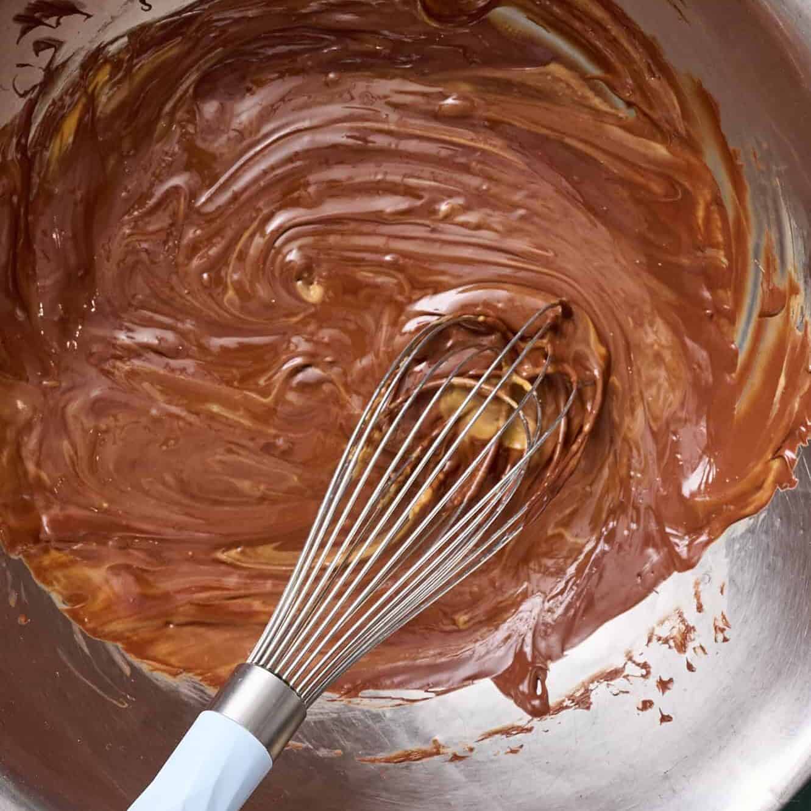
the depth at the metal ferrule on whisk at pixel (x=261, y=706)?
A. 215 millimeters
B. 343 millimeters
C. 546 millimeters

B.

the depth at the surface at (x=367, y=334)?
A. 776 millimeters
B. 289 millimeters
C. 474 millimeters
D. 1271 millimeters

C.

the depth at the surface at (x=54, y=358)?
A. 458 millimeters
B. 317 millimeters

A.

the depth at the surface at (x=704, y=314)?
A. 226 millimeters
B. 445 millimeters
C. 114 millimeters

B.

the depth at the surface at (x=533, y=657)?
A. 115 millimeters
B. 232 millimeters
C. 468 millimeters

C.

